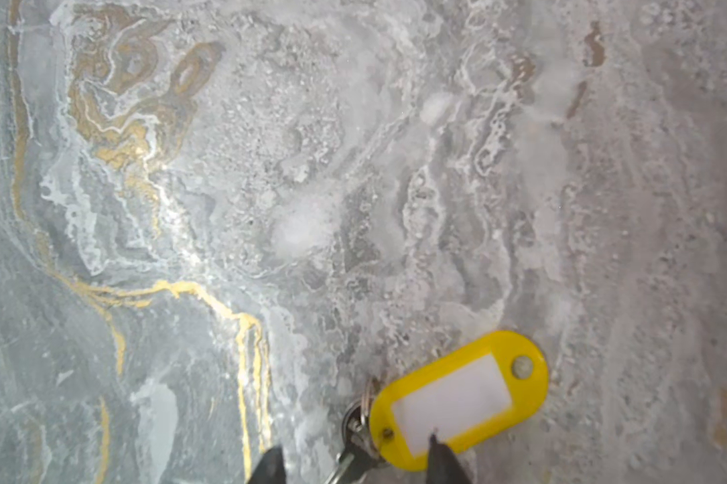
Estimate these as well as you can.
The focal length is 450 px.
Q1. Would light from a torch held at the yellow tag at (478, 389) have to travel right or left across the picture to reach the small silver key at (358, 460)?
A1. left

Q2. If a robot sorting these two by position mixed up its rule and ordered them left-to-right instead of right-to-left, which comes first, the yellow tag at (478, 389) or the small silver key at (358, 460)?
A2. the small silver key

